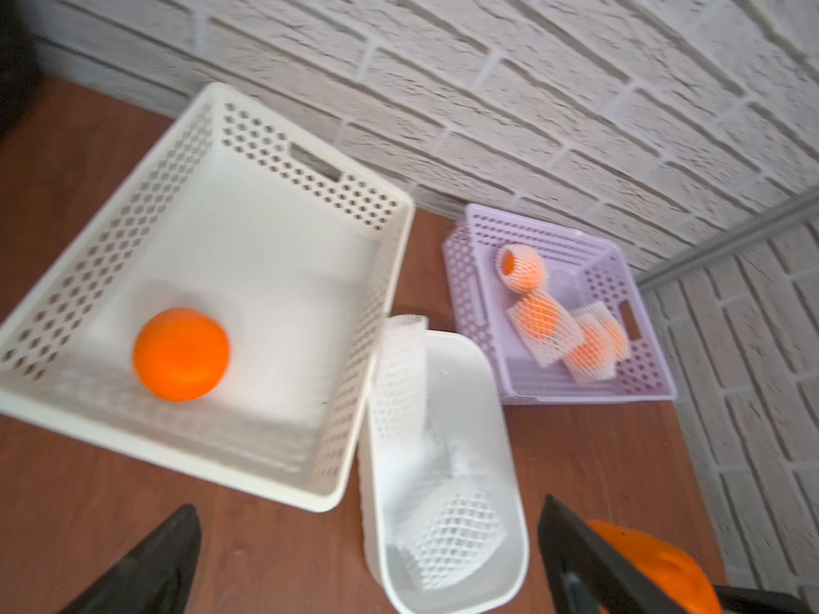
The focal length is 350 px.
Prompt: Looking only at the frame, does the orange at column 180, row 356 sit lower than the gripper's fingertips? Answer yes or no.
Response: No.

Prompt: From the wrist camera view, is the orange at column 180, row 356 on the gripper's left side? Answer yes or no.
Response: Yes.

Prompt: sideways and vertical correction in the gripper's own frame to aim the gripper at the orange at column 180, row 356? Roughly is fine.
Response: 16 cm to the left / 7 cm down.

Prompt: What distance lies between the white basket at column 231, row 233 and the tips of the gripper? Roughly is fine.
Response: 38 cm.

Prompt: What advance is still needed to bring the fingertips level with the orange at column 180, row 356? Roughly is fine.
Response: 18 cm.

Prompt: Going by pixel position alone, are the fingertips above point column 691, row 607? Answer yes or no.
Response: Yes.

